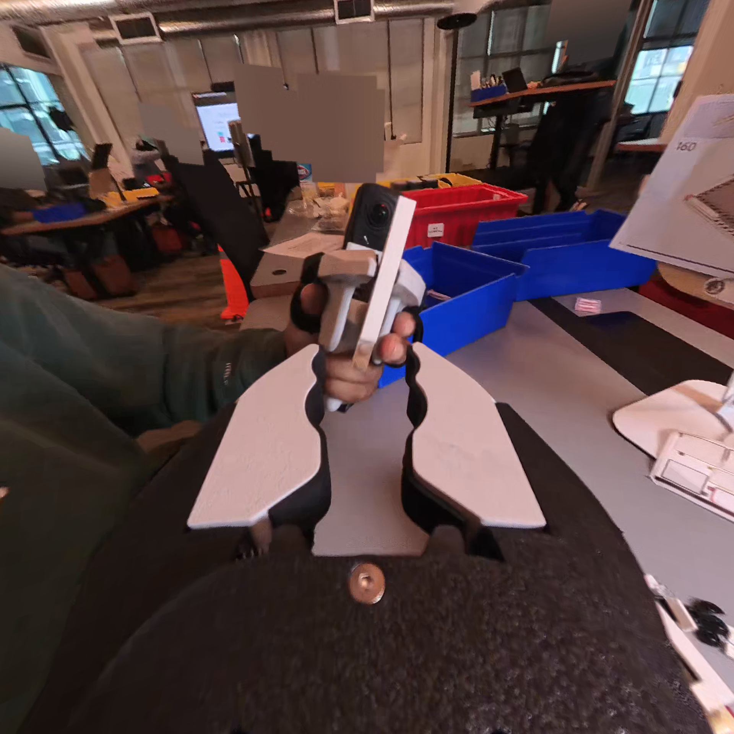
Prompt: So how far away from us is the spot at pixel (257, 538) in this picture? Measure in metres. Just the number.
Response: 0.063

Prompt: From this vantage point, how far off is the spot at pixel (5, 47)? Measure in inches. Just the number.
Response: 157.6

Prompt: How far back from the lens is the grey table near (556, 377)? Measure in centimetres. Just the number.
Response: 41.4

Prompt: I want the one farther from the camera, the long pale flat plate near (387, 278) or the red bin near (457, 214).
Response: red bin

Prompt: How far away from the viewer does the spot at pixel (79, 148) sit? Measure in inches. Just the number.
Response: 183.8

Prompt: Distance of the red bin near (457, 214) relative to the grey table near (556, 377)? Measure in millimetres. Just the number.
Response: 514

